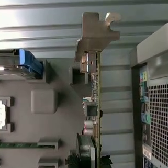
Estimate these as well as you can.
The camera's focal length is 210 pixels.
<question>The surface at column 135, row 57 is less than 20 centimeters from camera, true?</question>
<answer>no</answer>
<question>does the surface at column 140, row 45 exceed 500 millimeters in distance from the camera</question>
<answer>no</answer>
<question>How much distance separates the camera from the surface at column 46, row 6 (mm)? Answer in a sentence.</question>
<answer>Measured from the camera, the surface at column 46, row 6 is 388 millimeters away.</answer>
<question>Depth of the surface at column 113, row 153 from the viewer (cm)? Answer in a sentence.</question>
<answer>In this image, the depth of the surface at column 113, row 153 is roughly 37.7 centimeters.</answer>
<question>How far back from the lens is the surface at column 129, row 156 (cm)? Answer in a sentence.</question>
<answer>From the lens, the surface at column 129, row 156 is about 37.8 centimeters away.</answer>
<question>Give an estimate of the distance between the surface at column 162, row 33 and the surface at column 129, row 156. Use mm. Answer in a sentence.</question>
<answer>The estimated distance from the surface at column 129, row 156 to the surface at column 162, row 33 is 235 millimeters.</answer>
